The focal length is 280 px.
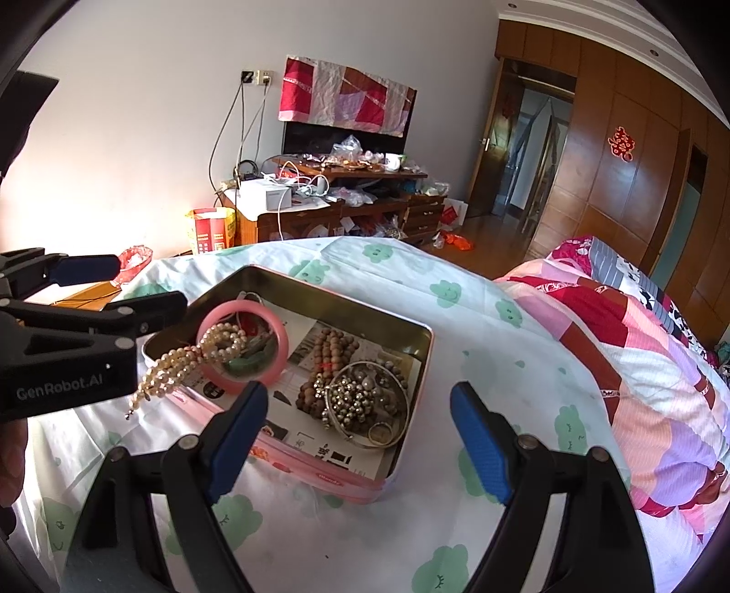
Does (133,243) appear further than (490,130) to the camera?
No

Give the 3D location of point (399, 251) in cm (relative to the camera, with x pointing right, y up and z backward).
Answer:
(6.6, 9.2, -42.4)

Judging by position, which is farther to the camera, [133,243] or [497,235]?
[497,235]

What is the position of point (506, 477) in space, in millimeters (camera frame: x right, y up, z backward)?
(40, -44, -56)

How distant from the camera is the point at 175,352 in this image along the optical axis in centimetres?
15.7

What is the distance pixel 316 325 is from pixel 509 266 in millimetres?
2382

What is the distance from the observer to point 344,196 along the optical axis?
4.238 ft

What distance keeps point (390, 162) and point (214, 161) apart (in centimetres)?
91.9

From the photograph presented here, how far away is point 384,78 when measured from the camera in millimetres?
1205

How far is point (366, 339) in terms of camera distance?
27.2 cm

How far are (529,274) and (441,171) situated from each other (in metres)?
1.871

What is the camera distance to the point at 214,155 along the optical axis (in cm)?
108.6

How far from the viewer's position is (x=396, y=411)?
0.685ft

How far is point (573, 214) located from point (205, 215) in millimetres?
2991

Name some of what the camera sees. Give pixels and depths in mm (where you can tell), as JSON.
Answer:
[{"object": "pearl necklace", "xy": [183, 365]}, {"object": "pink bangle", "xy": [278, 333]}, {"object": "wooden bead bracelet", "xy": [331, 347]}, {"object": "pink metal tin", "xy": [417, 352], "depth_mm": 254}, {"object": "patchwork quilt", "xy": [639, 347]}, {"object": "cluttered wooden TV cabinet", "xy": [346, 210], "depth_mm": 1323}]

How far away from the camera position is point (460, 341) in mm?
292

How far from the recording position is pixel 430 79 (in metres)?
1.523

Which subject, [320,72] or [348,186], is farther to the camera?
[348,186]
